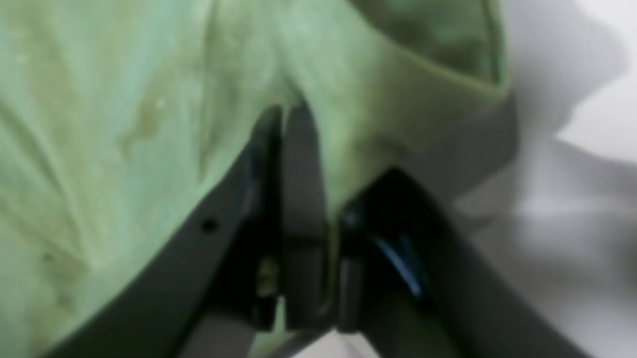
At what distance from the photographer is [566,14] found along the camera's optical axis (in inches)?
4.25

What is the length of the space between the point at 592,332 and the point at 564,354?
0.084 m

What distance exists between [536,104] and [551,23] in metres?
0.018

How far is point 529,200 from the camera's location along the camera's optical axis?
0.417 feet

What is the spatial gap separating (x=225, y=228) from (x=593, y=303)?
0.321ft

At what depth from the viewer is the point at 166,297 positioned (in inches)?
2.69

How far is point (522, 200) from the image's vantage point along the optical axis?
0.420ft

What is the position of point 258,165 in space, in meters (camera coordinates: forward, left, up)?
(0.097, 0.011, 0.002)

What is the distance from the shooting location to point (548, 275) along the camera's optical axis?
0.434 ft

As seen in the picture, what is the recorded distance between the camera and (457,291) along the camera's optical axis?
0.232 feet

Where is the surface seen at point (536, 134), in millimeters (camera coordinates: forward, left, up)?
(120, -51, 10)

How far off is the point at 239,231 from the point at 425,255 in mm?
29

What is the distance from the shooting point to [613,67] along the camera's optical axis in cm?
10.7

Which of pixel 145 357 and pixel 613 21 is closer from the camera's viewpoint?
pixel 145 357

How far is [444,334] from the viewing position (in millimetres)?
65

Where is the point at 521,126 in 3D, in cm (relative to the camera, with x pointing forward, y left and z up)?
(12.2, -4.8, 1.2)

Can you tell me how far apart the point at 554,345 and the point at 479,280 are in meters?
0.014

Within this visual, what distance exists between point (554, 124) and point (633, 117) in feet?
0.051

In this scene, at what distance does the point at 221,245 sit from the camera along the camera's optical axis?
0.258ft
